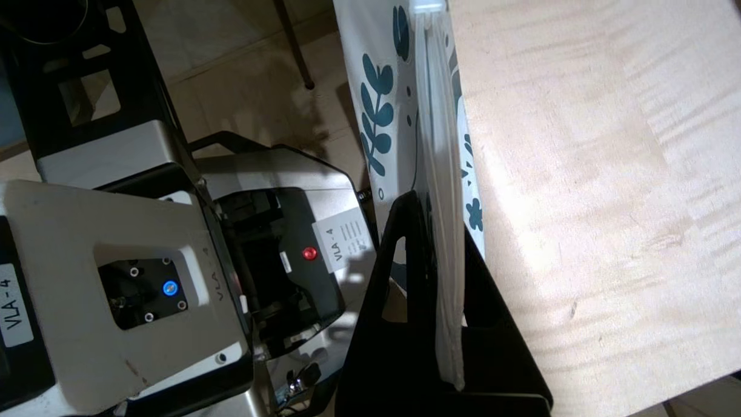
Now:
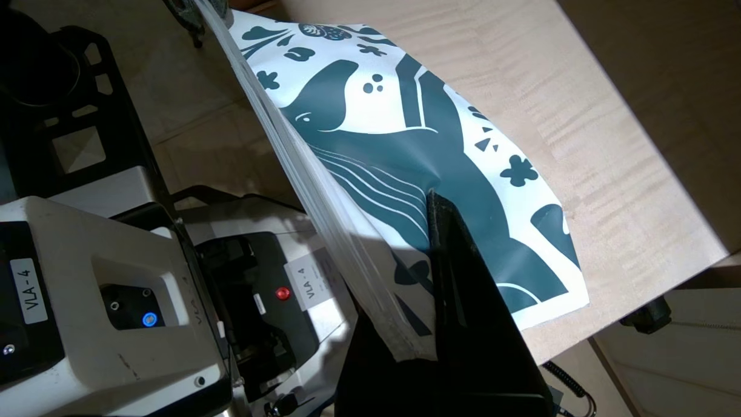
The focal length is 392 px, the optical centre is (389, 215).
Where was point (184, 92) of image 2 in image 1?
[211, 23]
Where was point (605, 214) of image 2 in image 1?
[724, 242]
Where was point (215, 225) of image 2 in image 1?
[242, 177]
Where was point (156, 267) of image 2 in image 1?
[172, 243]
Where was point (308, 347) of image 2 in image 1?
[333, 309]
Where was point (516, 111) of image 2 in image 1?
[622, 95]
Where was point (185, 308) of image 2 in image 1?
[205, 285]
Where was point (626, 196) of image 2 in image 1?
out of view
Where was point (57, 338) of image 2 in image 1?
[45, 362]
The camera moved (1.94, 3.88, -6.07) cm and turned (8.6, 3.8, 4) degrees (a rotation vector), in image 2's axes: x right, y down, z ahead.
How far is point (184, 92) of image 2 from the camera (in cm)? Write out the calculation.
Same point in image 1: (211, 23)
Lens distortion: small
With the camera's turn undone = (211, 23) rotated by (-8.6, -3.8, -4) degrees = (179, 100)
Parallax in y = 100 - 92 = 8 px, too small to triangulate
Estimated depth ≈ 114.3 cm
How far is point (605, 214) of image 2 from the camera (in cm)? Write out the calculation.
Same point in image 1: (724, 242)
Lens distortion: small
With the camera's turn undone = (724, 242) rotated by (-8.6, -3.8, -4) degrees = (689, 277)
Parallax in x = 689 - 605 = 84 px
Pixels from centre = 689 - 389 = 300 px
Depth = (focal length * move right - pixels from centre * move ahead) / parallax = (392 * 1.94 - 300 * (-6.07)) / 84 = (760.48 - (-1821)) / 84 = 2581.48 / 84 = 30.7 cm
